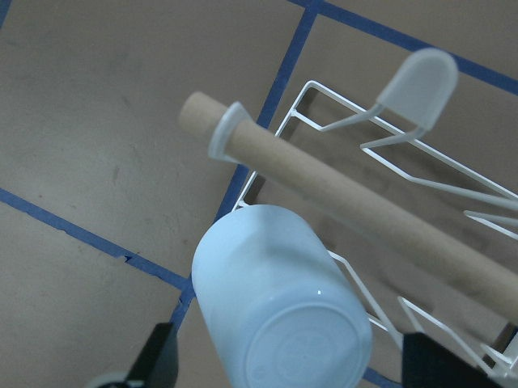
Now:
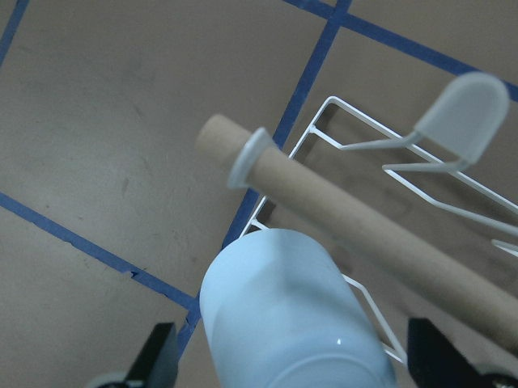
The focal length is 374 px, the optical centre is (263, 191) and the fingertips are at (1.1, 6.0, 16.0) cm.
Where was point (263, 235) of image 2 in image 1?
[247, 210]
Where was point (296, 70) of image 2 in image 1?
[277, 57]
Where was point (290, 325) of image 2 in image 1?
[272, 281]
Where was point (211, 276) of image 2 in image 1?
[201, 250]
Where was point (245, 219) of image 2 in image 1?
[233, 201]
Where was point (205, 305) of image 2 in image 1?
[197, 277]
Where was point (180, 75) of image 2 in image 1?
[165, 64]
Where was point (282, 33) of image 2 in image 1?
[262, 22]
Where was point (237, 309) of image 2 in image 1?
[226, 274]
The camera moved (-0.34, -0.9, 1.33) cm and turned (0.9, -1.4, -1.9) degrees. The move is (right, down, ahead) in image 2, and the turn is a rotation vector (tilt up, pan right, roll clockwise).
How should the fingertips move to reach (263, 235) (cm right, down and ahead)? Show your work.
In image 1: (247, 210)
Lens distortion: small
Without the rotation = (247, 210) rotated by (-0.9, 1.4, 1.9) degrees = (255, 215)
Shift in y = 215 - 235 = -20 px
Pixels from centre = 215 - 191 = 24 px
Depth = (focal length * move down - pixels from centre * move ahead) / shift = (374 * (-0.9) - 24 * 1.33) / (-20) = (-336.6 - 31.92) / (-20) = -368.52 / (-20) = 18.4 cm
Right of the camera = (x - centre x) * depth / focal length = (263 - 263) * 18.4 / 374 = 0.0 cm
Down from the camera = (y - centre y) * depth / focal length = (235 - 191) * 18.4 / 374 = 2.2 cm
From the fingertips = (right, down, depth) - fingertips = (0.0, 2.2, 18.4) - (1.1, 6.0, 16.0) = (-1.1, -3.8, 2.4) cm
Between the fingers? no
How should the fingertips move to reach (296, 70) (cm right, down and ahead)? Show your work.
In image 1: (277, 57)
Lens distortion: small
Without the rotation = (277, 57) rotated by (-0.9, 1.4, 1.9) degrees = (290, 64)
Shift in x = 290 - 296 = -6 px, too small to triangulate
Depth ≈ 27.5 cm
Right of the camera = (x - centre x) * depth / focal length = (296 - 263) * 27.5 / 374 = 2.4 cm
Down from the camera = (y - centre y) * depth / focal length = (70 - 191) * 27.5 / 374 = -8.9 cm
From the fingertips = (right, down, depth) - fingertips = (2.4, -8.9, 27.5) - (1.1, 6.0, 16.0) = (1.3, -14.9, 11.5) cm
Between the fingers? no
